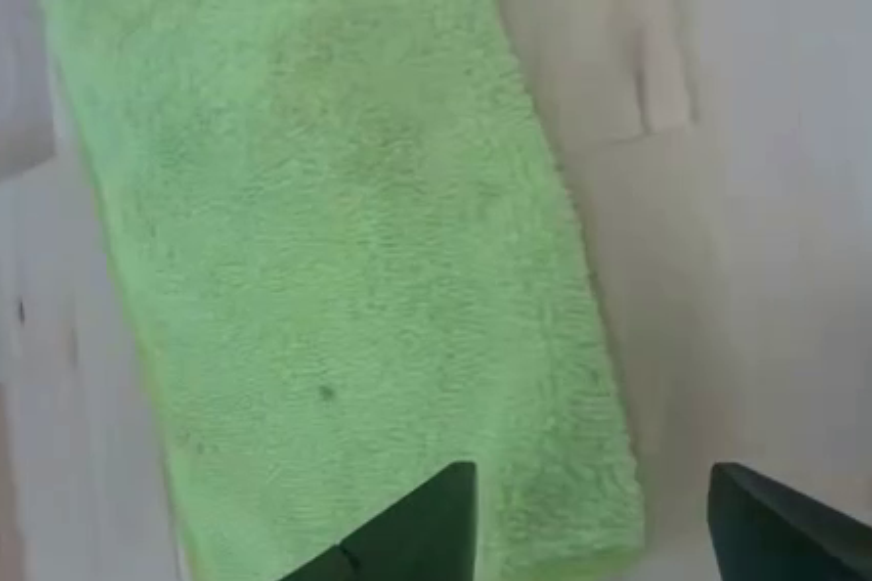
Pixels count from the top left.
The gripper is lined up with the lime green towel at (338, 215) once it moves 6 centimetres to the left and 3 centimetres up.
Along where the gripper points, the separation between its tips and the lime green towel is 8 centimetres.
